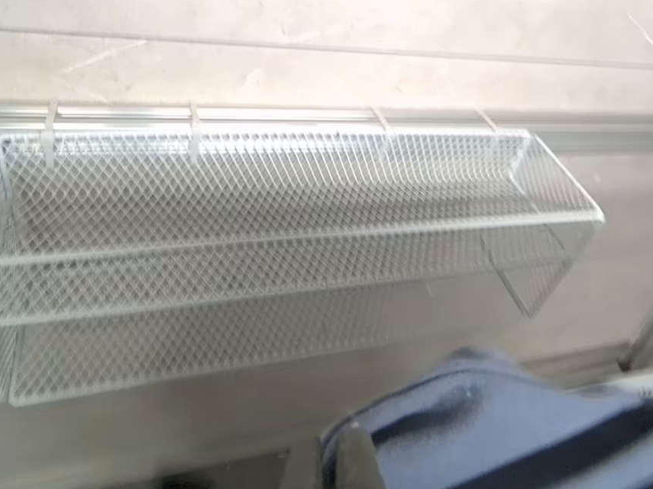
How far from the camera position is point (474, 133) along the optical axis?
1.471ft

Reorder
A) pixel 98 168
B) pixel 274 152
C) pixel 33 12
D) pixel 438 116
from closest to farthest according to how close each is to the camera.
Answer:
pixel 33 12
pixel 98 168
pixel 274 152
pixel 438 116

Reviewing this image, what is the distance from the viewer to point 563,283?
67.6cm

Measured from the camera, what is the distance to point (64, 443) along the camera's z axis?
57.1cm

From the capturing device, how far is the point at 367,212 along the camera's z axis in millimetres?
459

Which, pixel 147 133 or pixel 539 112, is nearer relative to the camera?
pixel 147 133

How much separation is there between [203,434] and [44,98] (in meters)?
0.421

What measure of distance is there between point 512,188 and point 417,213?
0.301 feet

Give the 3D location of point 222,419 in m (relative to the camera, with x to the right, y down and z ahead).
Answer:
(-0.121, 0.188, 0.631)

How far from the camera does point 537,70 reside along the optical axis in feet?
1.500

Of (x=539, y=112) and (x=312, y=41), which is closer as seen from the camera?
(x=312, y=41)

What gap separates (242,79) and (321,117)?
0.073 m

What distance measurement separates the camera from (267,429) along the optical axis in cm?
67.0

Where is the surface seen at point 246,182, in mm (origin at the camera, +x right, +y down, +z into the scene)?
(-63, -48, 406)

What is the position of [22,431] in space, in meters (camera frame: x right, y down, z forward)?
(-0.304, 0.171, 0.541)

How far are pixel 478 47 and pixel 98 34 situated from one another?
0.984 ft

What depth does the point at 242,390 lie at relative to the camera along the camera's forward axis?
2.008 ft

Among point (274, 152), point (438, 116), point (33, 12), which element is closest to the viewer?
point (33, 12)

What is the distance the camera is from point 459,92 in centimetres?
44.8

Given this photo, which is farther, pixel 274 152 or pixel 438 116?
pixel 438 116

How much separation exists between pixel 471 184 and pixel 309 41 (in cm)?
20.1

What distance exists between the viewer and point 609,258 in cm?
67.2

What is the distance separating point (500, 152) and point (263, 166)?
0.731 feet
